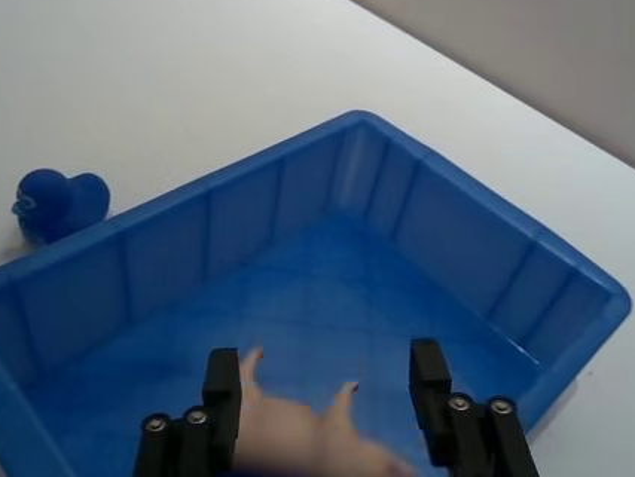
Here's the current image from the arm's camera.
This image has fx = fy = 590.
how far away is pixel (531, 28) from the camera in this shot 49.5cm.
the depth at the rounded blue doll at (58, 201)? Its depth is about 30.8cm.
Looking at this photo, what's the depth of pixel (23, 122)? Estimated at 40.0cm.
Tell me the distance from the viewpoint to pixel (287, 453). Maybe 23.8cm.
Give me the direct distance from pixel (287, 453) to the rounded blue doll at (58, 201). Close to 17.9cm.
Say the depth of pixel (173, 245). 28.0cm.
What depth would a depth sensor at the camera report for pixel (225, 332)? Its depth is about 30.3cm.
